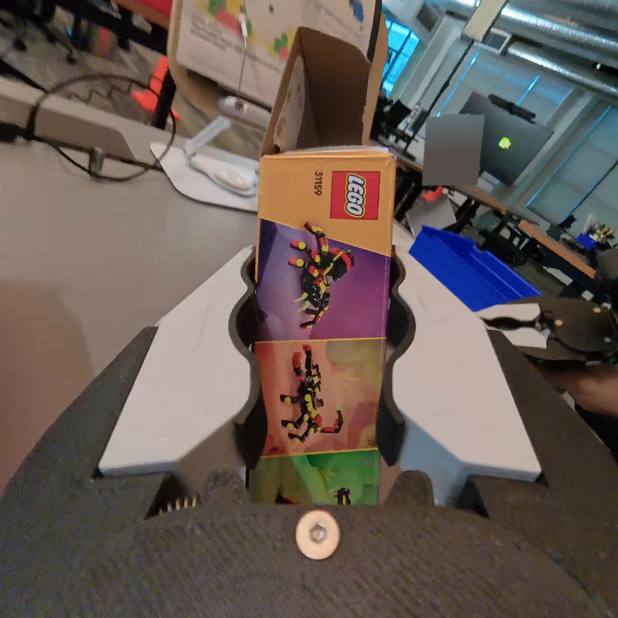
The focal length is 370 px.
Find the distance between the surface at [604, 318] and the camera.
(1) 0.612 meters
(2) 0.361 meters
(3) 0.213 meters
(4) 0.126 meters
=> (2)
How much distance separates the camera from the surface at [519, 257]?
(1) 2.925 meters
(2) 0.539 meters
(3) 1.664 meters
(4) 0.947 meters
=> (1)
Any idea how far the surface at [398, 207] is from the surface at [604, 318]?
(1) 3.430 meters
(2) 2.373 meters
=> (1)
